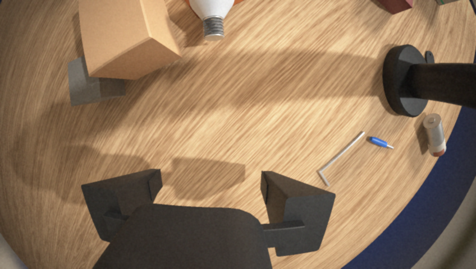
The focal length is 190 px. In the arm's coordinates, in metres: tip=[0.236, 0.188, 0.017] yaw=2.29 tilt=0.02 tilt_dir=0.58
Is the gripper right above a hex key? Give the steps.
Hex key: at (337, 157)
Spot straight below the gripper: (212, 169)
Offset right in the picture ≈ 0.130 m
Offset up in the picture ≈ 0.012 m
Picture right, in the arm's axes = (cos(yaw), sin(yaw)) = (cos(2.29), sin(2.29)) = (-0.659, 0.752)
Picture up, in the arm's axes = (-sin(yaw), cos(yaw)) = (-0.752, -0.659)
Move = offset right × picture right + offset up × picture up = 0.130 × (-0.659, 0.752) + 0.012 × (-0.752, -0.659) = (-0.095, 0.090) m
New position = tip + move = (0.236, 0.188) + (-0.095, 0.090) = (0.141, 0.278) m
Length of the move = √((-0.095)² + 0.090²) = 0.131 m
Lined up (within 0.02 m)? 0.131 ≥ 0.02, so no
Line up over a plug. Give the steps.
Plug: at (380, 142)
Spot straight below the gripper: (212, 169)
Offset right in the picture ≈ 0.189 m
Offset up in the picture ≈ 0.029 m
Picture right, in the arm's axes = (cos(yaw), sin(yaw)) = (cos(2.29), sin(2.29)) = (-0.659, 0.752)
Picture up, in the arm's axes = (-sin(yaw), cos(yaw)) = (-0.752, -0.659)
Move = offset right × picture right + offset up × picture up = 0.189 × (-0.659, 0.752) + 0.029 × (-0.752, -0.659) = (-0.146, 0.123) m
New position = tip + move = (0.236, 0.188) + (-0.146, 0.123) = (0.090, 0.311) m
Length of the move = √((-0.146)² + 0.123²) = 0.191 m
Lined up already (within 0.02 m)? 0.191 ≥ 0.02, so no
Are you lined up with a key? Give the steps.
Key: at (429, 57)
Spot straight below the gripper: (212, 169)
Offset right in the picture ≈ 0.306 m
Offset up in the picture ≈ 0.156 m
Picture right, in the arm's axes = (cos(yaw), sin(yaw)) = (cos(2.29), sin(2.29)) = (-0.659, 0.752)
Picture up, in the arm's axes = (-sin(yaw), cos(yaw)) = (-0.752, -0.659)
Move = offset right × picture right + offset up × picture up = 0.306 × (-0.659, 0.752) + 0.156 × (-0.752, -0.659) = (-0.319, 0.127) m
New position = tip + move = (0.236, 0.188) + (-0.319, 0.127) = (-0.083, 0.315) m
Length of the move = √((-0.319)² + 0.127²) = 0.343 m
Lined up (within 0.02 m)? 0.343 ≥ 0.02, so no
